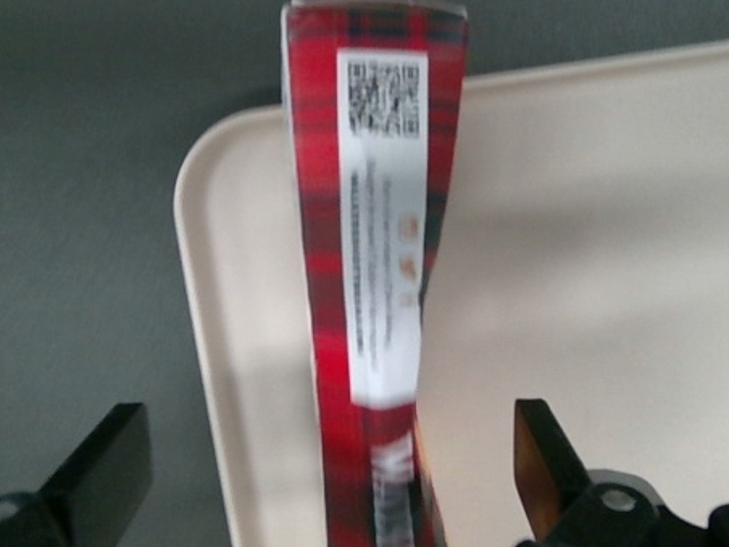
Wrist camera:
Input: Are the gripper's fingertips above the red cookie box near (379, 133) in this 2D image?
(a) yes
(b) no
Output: b
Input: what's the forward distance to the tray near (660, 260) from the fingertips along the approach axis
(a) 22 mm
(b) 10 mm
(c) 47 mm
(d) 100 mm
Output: d
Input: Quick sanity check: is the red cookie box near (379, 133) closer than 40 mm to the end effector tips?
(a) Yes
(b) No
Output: b
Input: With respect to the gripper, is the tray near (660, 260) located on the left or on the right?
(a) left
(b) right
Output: b
